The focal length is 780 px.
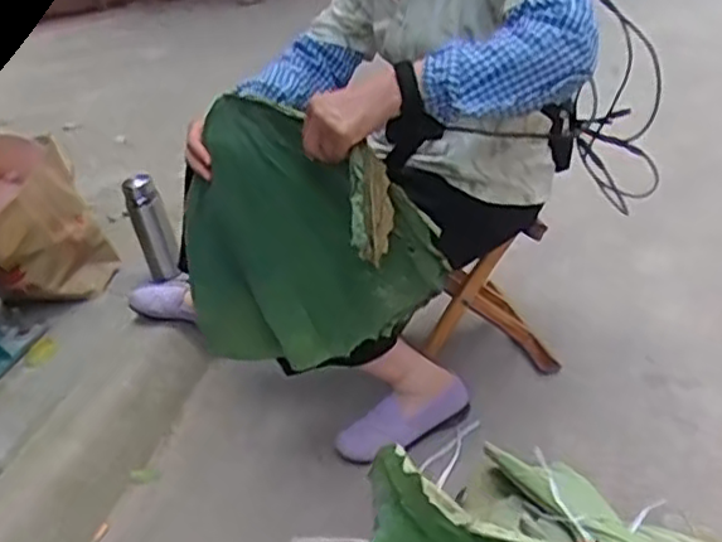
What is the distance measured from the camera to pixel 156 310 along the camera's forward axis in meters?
1.592

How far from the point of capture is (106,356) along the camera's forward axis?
1.547 m

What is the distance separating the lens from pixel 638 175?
122.5cm

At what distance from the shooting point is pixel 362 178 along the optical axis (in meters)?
0.896

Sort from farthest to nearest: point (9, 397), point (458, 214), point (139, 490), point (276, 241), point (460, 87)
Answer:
point (9, 397) > point (139, 490) > point (458, 214) > point (276, 241) > point (460, 87)

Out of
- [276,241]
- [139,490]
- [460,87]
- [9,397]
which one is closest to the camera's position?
[460,87]

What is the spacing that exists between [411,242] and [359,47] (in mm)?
463

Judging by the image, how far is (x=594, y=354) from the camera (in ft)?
4.576

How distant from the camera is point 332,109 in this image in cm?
89.2

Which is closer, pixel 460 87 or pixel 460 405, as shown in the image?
pixel 460 87

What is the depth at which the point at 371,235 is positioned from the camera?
0.902m

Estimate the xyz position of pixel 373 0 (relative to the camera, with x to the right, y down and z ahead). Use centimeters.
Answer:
(2.0, -43.3, 124.3)

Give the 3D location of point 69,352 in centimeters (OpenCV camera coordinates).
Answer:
(-61.1, 17.1, 163.2)

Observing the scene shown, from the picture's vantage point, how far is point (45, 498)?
4.006ft

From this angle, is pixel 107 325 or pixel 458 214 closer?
pixel 458 214

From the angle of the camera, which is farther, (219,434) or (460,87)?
(219,434)

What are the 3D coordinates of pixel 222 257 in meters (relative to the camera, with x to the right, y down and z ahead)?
(-0.200, -0.019, 1.122)

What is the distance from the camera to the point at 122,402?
134.8 cm

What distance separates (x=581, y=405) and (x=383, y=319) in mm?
422

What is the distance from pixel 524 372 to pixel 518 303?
0.172 metres

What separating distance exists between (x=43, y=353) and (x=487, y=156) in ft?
3.450

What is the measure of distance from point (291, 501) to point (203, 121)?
620 mm

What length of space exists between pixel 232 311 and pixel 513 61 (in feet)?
1.799
